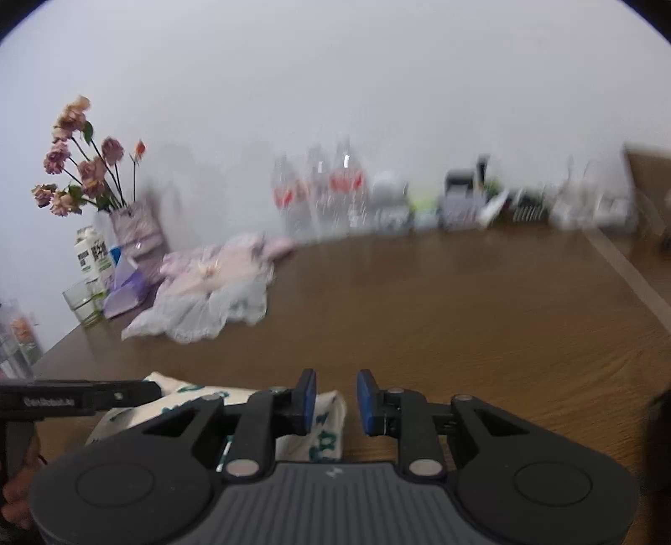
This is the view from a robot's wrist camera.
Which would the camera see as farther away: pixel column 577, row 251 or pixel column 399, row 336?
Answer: Pixel column 577, row 251 is the farther one.
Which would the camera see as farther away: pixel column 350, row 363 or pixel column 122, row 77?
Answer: Pixel column 122, row 77 is the farther one.
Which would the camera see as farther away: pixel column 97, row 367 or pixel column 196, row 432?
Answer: Pixel column 97, row 367 is the farther one.
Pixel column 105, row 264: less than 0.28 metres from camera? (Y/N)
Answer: N
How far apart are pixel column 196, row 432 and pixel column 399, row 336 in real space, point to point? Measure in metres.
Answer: My estimate is 0.257 metres.
